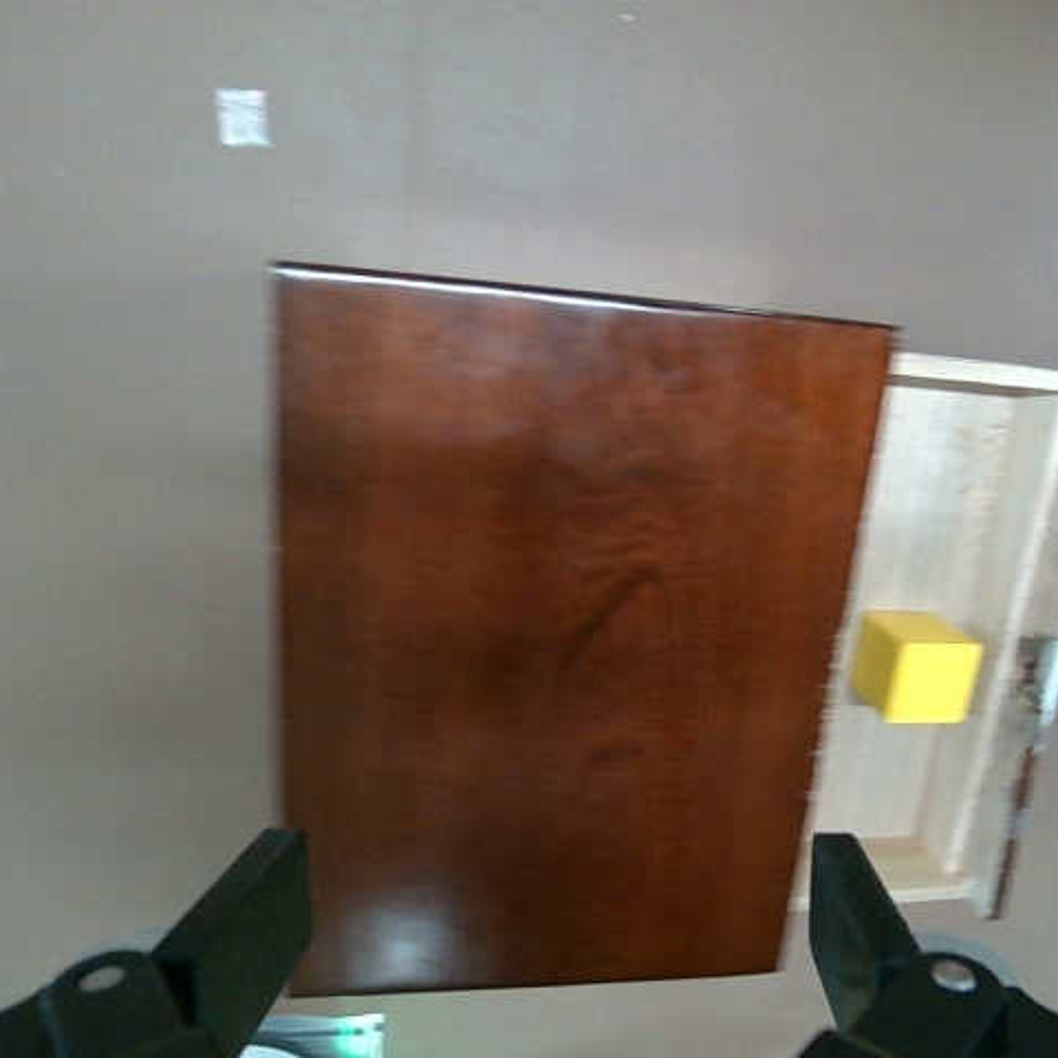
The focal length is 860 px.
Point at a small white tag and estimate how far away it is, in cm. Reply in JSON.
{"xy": [241, 109], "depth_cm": 47.9}
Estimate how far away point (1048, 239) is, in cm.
58.5
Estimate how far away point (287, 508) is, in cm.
34.2
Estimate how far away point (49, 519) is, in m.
0.524
